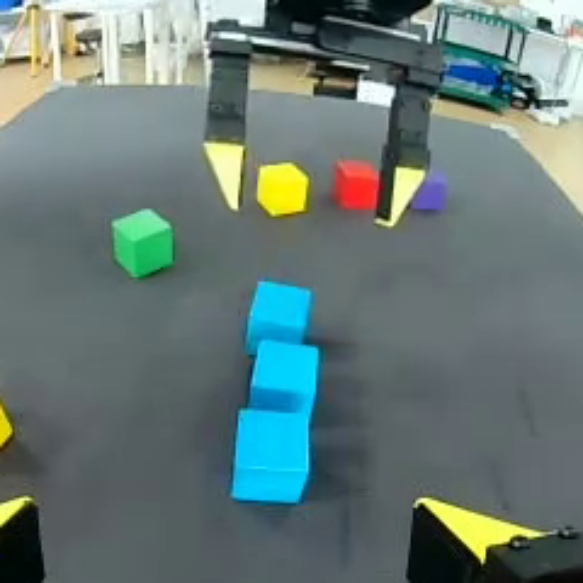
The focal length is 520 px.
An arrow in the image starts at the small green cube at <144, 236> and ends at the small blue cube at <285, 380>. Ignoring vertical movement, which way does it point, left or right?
right
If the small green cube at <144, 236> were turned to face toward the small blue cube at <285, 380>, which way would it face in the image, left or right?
right
